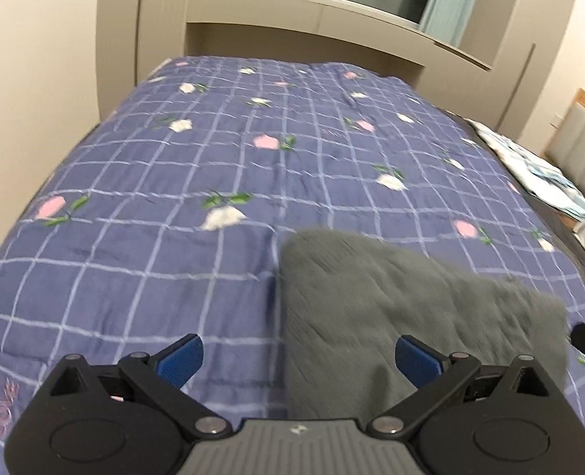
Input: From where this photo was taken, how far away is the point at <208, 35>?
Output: about 144.5 centimeters
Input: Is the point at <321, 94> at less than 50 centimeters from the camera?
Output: no
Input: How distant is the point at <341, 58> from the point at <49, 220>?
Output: about 173.3 centimeters
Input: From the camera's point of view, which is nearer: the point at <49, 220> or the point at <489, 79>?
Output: the point at <49, 220>
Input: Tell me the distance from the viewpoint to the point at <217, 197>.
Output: about 36.5 centimeters
